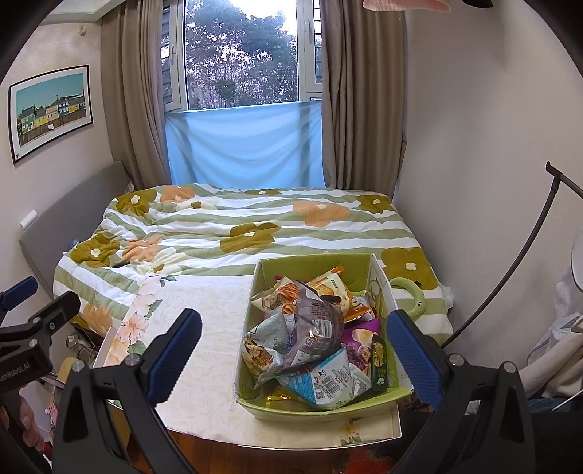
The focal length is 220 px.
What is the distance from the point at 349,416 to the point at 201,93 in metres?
1.909

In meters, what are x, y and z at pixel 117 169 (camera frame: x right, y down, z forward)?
(-1.385, -0.636, 1.296)

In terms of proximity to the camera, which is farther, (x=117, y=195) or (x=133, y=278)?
(x=117, y=195)

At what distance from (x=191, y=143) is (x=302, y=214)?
3.696 feet

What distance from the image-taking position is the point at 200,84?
48.21 inches

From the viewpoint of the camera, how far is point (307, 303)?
0.292 metres

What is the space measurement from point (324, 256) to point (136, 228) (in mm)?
1198

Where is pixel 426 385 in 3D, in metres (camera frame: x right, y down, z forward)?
(0.055, 0.056, 0.066)

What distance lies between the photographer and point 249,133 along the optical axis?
1481 millimetres

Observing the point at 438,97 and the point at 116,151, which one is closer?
the point at 438,97

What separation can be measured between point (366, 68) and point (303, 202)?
1003mm

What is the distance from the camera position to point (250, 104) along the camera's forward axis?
1355mm

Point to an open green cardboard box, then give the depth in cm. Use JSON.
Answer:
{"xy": [379, 399], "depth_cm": 24.2}

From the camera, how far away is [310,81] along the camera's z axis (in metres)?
1.228

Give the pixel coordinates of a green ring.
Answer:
[414, 291]

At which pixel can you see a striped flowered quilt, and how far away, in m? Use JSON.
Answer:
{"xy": [255, 222], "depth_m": 1.125}

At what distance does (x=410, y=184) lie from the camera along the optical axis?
1.235 meters

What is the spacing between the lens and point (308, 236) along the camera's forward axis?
3.449ft

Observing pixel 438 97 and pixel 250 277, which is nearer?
pixel 250 277

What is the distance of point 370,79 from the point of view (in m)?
1.078
